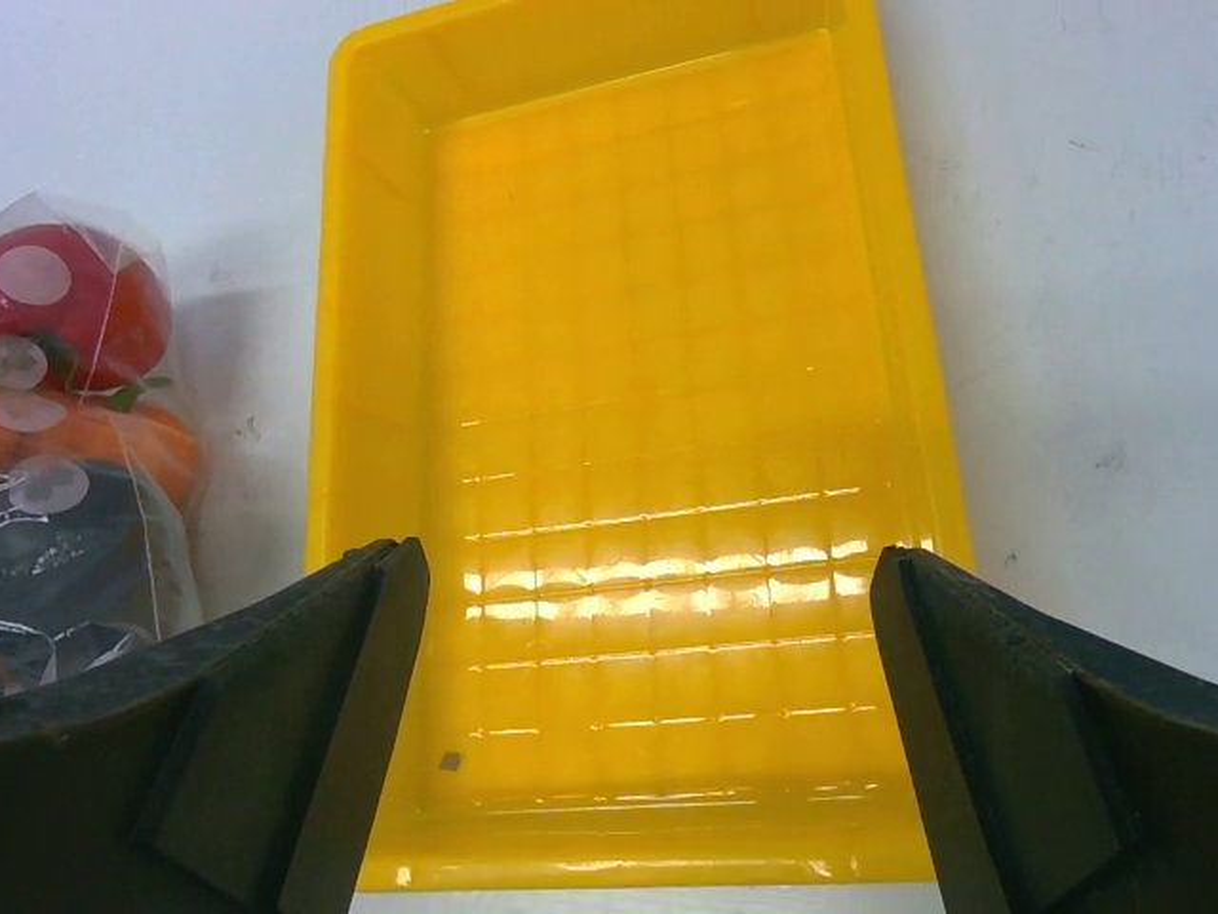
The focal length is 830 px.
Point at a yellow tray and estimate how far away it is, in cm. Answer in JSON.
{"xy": [632, 389], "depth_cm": 37.1}
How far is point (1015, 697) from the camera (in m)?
0.09
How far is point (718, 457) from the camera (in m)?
0.35
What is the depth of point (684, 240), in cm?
38.3
